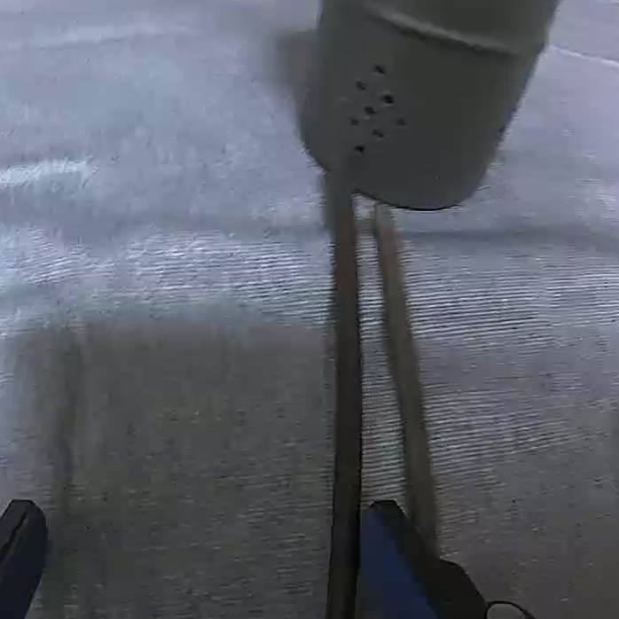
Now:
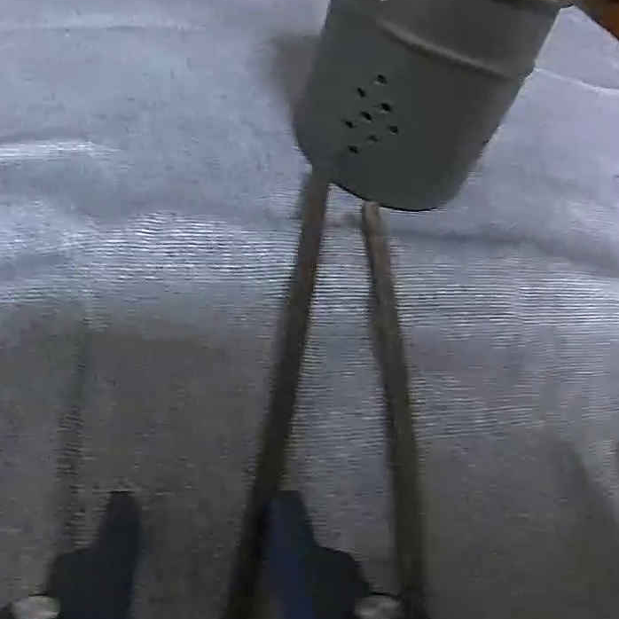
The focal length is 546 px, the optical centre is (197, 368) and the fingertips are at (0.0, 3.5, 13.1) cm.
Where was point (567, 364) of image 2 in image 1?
[603, 368]
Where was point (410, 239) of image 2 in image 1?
[426, 241]
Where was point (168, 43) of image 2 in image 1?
[163, 51]
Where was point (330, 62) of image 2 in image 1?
[327, 56]
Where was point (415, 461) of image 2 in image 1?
[432, 489]
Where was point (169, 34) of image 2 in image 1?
[165, 41]
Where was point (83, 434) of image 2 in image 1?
[76, 471]
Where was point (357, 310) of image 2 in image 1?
[371, 324]
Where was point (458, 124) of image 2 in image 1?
[471, 112]
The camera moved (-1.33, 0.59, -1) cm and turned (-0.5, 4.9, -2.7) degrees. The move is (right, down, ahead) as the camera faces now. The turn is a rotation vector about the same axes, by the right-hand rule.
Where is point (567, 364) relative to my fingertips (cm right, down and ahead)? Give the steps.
Same point in image 1: (603, 368)
Lens distortion: too large to triangulate
Depth ~ 17.0 cm
Right of the camera ~ 13.8 cm
Down from the camera ~ -0.2 cm
Offset = (right, down, depth) - fingertips = (13.8, -0.2, 17.0) - (0.0, 3.5, 13.1) = (13.8, -3.7, 3.9) cm
Would closing now pinch that exact spot? no
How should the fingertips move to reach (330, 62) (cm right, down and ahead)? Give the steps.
Same point in image 1: (327, 56)
Lens distortion: large, but it has little effect on this depth
With the camera's turn undone = (327, 56) rotated by (0.5, -4.9, 2.7) degrees = (293, 61)
Parallax in x = 293 - 330 = -37 px
Pixels from centre = 293 - 197 = 96 px
Depth = (focal length * move right - pixels from centre * move ahead) / parallax = (546 * (-1.33) - 96 * (-1)) / (-37) = (-726.18 - (-96)) / (-37) = -630.18 / (-37) = 17.0 cm
Right of the camera ~ 4.8 cm
Down from the camera ~ -11.0 cm
Offset = (right, down, depth) - fingertips = (4.8, -11.0, 17.0) - (0.0, 3.5, 13.1) = (4.8, -14.5, 3.9) cm
Would closing now pinch that exact spot? no
